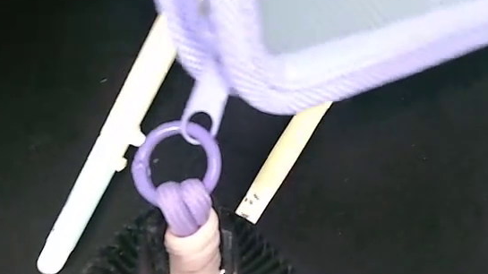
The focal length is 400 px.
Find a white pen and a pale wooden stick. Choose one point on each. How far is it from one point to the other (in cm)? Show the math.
White pen: at (104, 173), depth ≈ 17.2 cm
Pale wooden stick: at (283, 159), depth ≈ 18.0 cm
Gap in the image plane ≈ 7.7 cm
Depth gap = 18.0 − 17.2 = 0.8 cm
Total distance = √(gap in the image plane² + depth gap²) = √(7.7² + 0.8²) = 7.7 cm
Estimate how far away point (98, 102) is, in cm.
16.9
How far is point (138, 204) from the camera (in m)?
0.186
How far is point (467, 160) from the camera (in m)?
0.194
